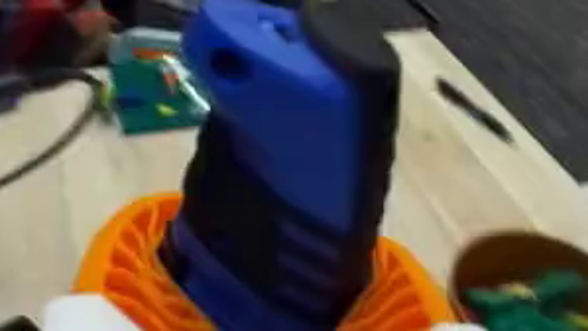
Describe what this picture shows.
A blurry view of a blue and black object between orange gripper fingers above a light wooden table, with a green item, a dark cable, a thin dark object and a brown container around it.
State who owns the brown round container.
I can't tell from the photo who owns the brown container.
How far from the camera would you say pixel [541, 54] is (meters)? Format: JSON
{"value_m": 2.717}
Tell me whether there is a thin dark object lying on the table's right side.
Yes, a thin dark object, perhaps a pen, is lying on the right side of the table.
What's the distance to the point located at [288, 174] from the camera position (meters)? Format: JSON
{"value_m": 0.160}
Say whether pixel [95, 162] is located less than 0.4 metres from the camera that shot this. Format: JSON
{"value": false}
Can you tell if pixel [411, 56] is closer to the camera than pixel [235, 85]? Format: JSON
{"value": false}
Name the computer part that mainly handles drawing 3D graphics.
The graphics processor (GPU).
